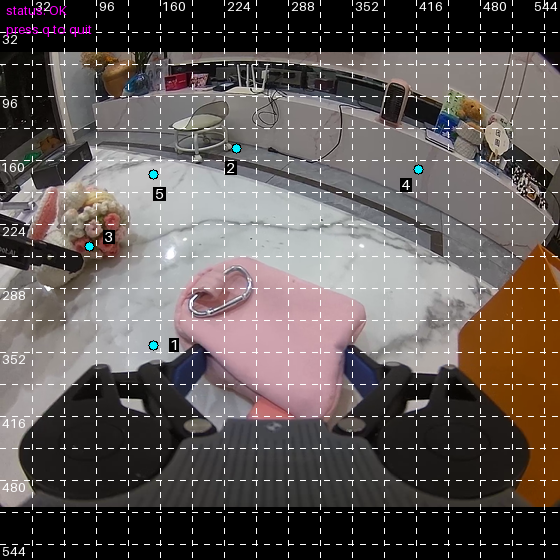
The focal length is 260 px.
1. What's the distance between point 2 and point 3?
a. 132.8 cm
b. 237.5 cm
a.
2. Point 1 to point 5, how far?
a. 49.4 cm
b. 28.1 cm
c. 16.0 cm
b.
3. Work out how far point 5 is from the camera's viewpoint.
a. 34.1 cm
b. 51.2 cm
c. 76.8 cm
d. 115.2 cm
a.
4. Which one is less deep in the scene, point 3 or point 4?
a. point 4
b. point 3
b.
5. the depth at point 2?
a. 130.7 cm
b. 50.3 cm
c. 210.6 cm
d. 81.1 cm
a.
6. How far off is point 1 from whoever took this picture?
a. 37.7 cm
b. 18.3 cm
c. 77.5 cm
b.
